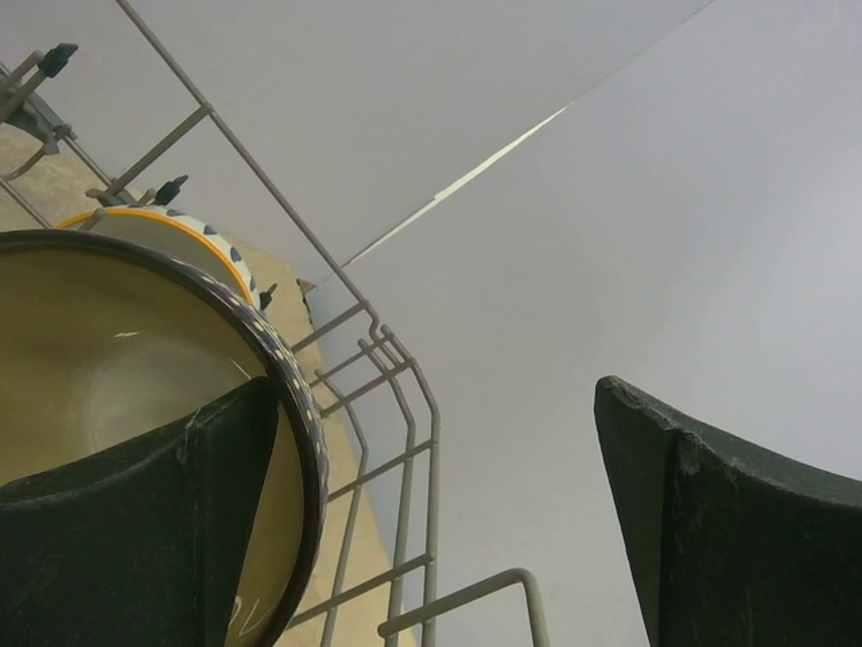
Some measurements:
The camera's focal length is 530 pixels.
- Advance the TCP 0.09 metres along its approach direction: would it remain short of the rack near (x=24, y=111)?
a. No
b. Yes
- b
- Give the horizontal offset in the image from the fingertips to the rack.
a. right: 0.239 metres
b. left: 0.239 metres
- b
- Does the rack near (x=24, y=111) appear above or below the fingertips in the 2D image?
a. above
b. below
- a
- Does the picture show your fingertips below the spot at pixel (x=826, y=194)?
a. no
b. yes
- b
